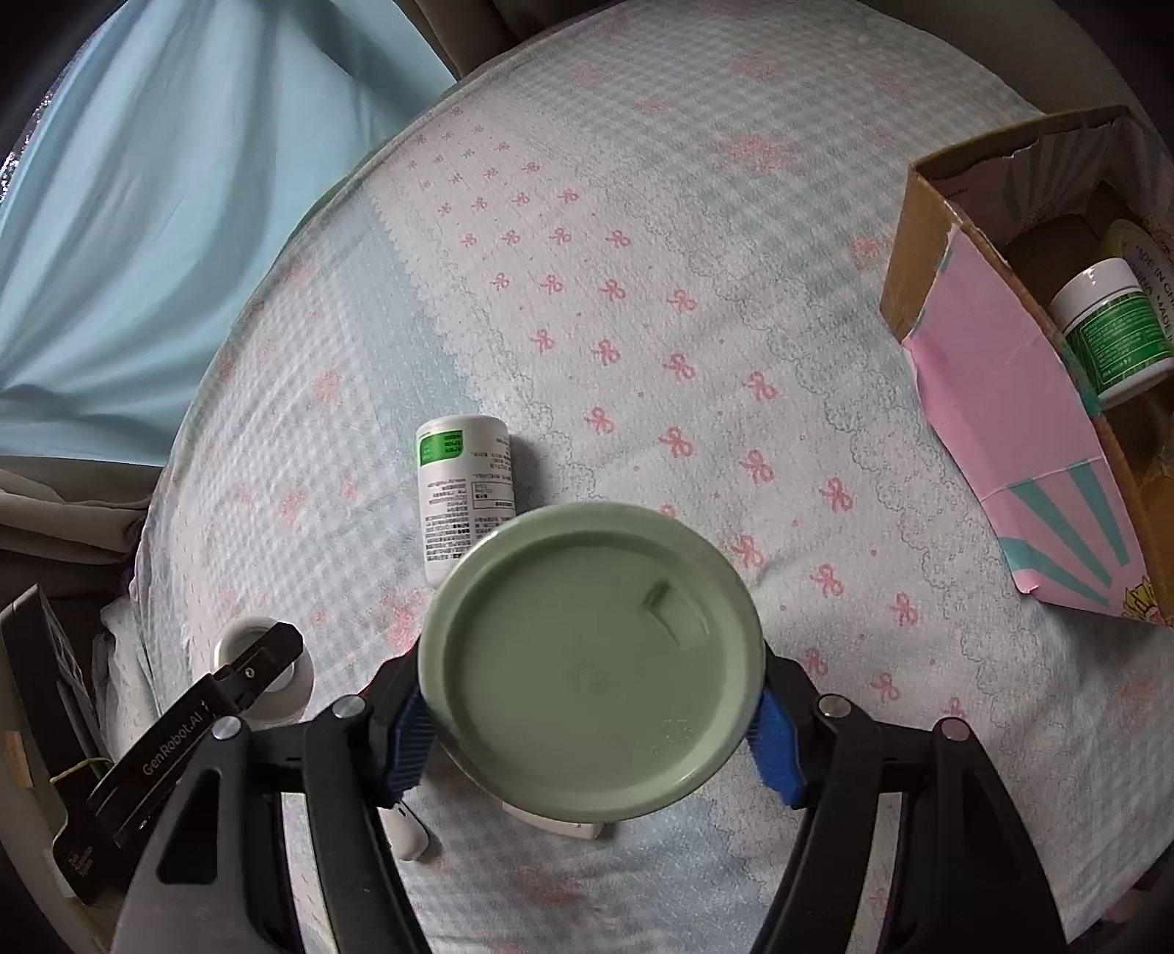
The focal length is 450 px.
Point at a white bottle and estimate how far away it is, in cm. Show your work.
Pixel: (462, 452)
Edge pixels: (420, 503), (513, 495)
Apparent span = √((513 - 420)² + (503 - 495)²) = 93 px
Real span ≈ 4.6 cm
Depth = focal length × real span / apparent span = 450 × 4.6 / 93 = 22.3 cm
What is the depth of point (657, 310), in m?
0.218
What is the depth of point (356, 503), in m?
0.286
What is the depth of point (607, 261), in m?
0.232
